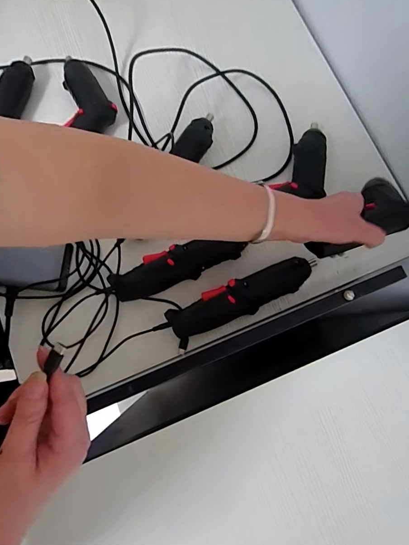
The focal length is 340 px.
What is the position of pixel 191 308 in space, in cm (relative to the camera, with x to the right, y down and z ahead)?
(-1.6, 4.6, 43.9)

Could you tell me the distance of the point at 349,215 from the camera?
1.147ft

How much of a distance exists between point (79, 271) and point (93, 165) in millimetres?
239

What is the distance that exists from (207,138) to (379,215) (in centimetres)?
25.0

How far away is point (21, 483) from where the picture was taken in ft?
0.78

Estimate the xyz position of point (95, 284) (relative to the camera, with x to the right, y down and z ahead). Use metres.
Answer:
(-0.152, 0.016, 0.474)

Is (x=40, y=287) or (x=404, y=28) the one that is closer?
(x=40, y=287)

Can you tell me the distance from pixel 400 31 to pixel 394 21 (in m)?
0.02

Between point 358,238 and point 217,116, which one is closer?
point 358,238

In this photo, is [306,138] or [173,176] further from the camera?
[306,138]

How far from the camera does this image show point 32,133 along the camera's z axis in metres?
0.22

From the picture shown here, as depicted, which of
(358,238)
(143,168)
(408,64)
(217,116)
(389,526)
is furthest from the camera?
(408,64)

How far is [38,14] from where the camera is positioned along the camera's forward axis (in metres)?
0.60

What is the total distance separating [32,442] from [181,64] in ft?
1.80

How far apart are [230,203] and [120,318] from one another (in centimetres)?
23.9

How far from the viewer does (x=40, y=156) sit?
0.23 metres

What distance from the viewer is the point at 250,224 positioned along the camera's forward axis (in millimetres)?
318

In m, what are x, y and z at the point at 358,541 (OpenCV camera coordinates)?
(0.182, 0.317, 0.406)

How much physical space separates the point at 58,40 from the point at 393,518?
0.91 meters

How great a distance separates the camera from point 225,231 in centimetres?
32.4

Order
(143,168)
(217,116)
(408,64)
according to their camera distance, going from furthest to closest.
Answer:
(408,64) > (217,116) > (143,168)

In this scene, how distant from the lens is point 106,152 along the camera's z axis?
25.5cm

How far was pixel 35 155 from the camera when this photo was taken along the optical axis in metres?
0.23
